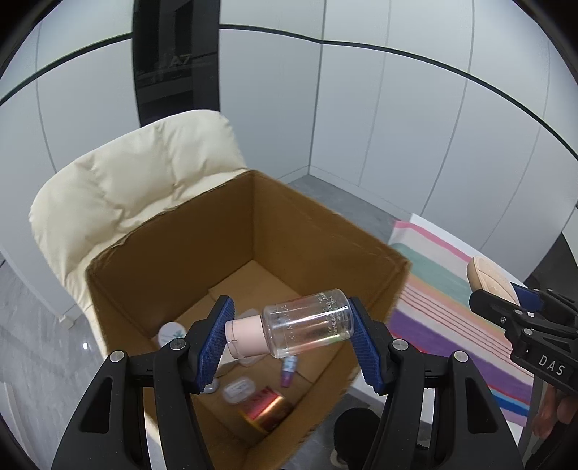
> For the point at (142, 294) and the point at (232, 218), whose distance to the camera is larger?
point at (232, 218)
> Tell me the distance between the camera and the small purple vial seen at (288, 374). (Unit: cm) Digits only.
30.6
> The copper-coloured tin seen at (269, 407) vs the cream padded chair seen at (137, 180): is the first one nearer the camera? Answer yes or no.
yes
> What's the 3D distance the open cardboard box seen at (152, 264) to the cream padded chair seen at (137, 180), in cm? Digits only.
21.7
